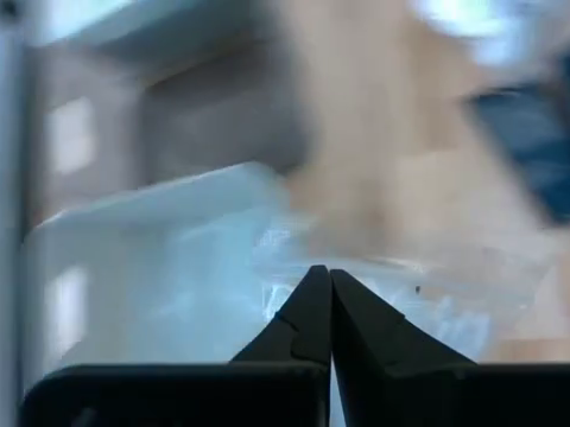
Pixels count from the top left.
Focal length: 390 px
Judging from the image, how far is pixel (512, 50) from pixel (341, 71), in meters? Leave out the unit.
0.12
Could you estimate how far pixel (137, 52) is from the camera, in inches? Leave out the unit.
13
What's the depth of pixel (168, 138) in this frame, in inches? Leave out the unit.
14
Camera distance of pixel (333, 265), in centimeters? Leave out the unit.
28
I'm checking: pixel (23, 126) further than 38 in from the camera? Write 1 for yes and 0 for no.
0
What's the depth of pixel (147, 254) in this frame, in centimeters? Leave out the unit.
35
